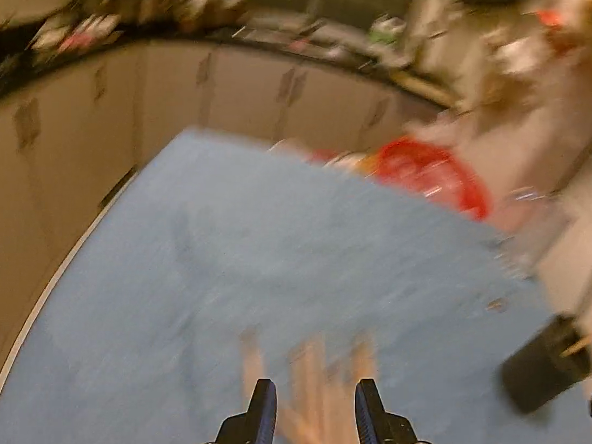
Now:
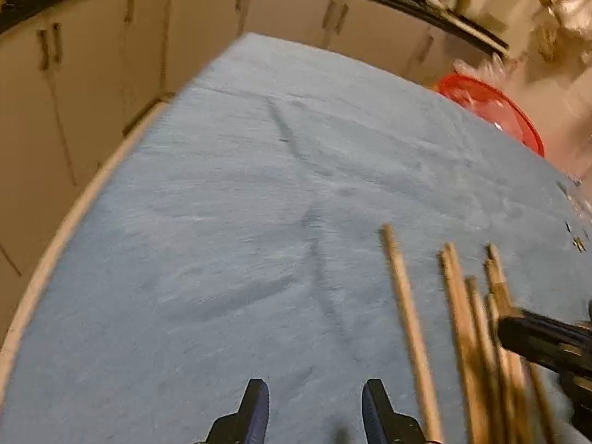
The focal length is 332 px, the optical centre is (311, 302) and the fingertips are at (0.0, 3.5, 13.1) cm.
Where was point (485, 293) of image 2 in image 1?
[348, 378]
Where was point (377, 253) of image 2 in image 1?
[237, 355]
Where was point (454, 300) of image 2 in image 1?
[304, 390]
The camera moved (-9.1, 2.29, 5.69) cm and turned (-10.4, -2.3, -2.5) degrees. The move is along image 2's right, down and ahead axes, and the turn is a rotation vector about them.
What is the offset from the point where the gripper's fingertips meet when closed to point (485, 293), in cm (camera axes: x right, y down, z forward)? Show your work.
In image 1: (348, 378)
Lens distortion: too large to triangulate
Depth by eye ≈ 22.3 cm
Right of the camera ≈ 12.9 cm
Down from the camera ≈ -0.7 cm
From the fingertips = (right, down, depth) − fingertips = (12.9, -0.7, 22.3) − (0.0, 3.5, 13.1) = (12.9, -4.2, 9.2) cm
Between the fingers? no
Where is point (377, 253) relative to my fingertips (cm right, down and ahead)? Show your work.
In image 1: (237, 355)
Lens distortion: small
With the camera's turn undone = (237, 355) rotated by (10.4, 2.3, 2.5) degrees = (251, 291)
Shift in x = 251 − 377 = -126 px
Pixels from centre = 251 − 311 = -60 px
Depth = (focal length × move right − pixels from centre × move ahead) ÷ shift = (332 × (-9.1) − (-60) × 5.69) ÷ (-126) = (-3021.2 − (-341.4)) ÷ (-126) = -2679.8 ÷ (-126) = 21.3 cm
Right of the camera = (x − centre x) × depth ÷ focal length = (377 − 311) × 21.3 ÷ 332 = 4.2 cm
Down from the camera = (y − centre y) × depth ÷ focal length = (253 − 302) × 21.3 ÷ 332 = -3.1 cm
From the fingertips = (right, down, depth) − fingertips = (4.2, -3.1, 21.3) − (0.0, 3.5, 13.1) = (4.2, -6.6, 8.2) cm
Between the fingers? no
